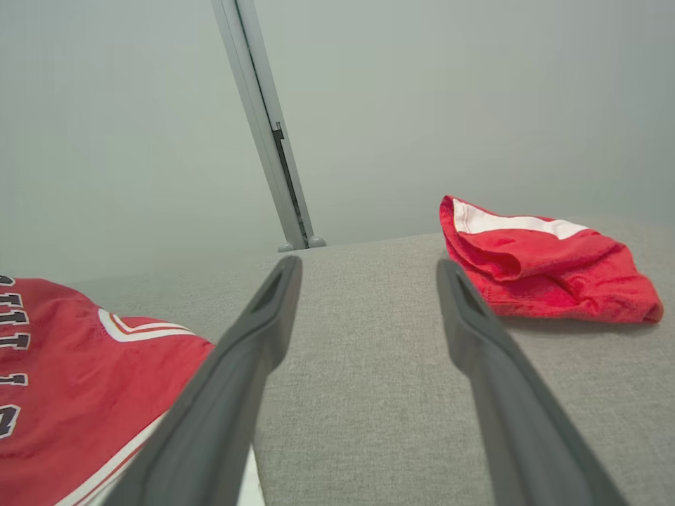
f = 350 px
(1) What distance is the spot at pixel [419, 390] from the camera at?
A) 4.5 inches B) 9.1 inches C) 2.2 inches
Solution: B)
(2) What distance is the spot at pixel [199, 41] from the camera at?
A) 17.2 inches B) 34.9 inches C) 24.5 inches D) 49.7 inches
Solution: C)
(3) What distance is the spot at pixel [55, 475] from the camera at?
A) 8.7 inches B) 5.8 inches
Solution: A)
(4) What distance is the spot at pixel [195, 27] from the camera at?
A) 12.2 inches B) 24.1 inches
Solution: B)
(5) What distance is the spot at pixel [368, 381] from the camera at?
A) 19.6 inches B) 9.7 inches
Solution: B)
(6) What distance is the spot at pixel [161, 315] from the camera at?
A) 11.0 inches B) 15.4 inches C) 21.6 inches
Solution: B)
